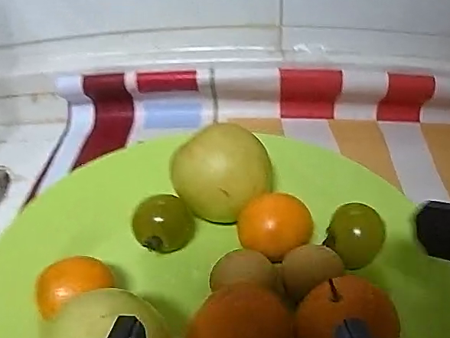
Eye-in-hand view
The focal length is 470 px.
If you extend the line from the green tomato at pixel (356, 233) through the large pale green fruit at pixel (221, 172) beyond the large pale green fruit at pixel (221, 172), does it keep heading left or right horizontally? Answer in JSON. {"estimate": "left"}
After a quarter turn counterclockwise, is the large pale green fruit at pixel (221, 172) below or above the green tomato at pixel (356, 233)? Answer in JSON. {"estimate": "below"}
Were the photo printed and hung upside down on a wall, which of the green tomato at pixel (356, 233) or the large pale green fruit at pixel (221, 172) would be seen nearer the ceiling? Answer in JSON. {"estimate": "the green tomato"}
